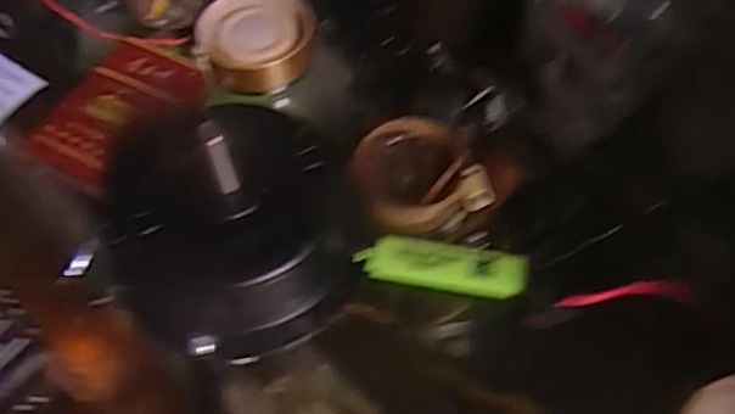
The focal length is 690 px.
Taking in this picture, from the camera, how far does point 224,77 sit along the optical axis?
1.222 ft

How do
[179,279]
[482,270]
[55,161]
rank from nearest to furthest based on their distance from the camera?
[179,279] → [482,270] → [55,161]

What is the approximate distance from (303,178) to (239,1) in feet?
0.569

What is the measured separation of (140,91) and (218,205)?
0.134 m

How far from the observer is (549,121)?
13.92 inches

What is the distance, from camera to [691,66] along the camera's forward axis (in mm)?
325

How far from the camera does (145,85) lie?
14.40 inches

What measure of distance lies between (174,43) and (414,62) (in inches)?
5.61

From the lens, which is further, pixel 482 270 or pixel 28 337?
pixel 28 337

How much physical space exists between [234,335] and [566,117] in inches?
7.82

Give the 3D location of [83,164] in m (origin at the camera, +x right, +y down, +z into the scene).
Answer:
(-0.140, -0.021, 0.338)

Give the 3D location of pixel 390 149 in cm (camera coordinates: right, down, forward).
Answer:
(1.2, -3.0, 35.2)

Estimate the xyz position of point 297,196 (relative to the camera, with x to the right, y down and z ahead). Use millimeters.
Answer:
(-27, -4, 265)

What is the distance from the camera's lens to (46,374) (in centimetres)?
41.3

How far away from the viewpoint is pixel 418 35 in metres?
0.390

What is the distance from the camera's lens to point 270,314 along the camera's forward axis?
10.68 inches

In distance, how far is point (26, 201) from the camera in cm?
36.5

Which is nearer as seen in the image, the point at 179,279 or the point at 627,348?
the point at 179,279

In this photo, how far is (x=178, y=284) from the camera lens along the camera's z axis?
0.852ft

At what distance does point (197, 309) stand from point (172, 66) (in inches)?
6.36

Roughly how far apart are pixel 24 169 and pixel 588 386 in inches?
14.62

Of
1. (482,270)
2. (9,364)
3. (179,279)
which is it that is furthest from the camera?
(9,364)
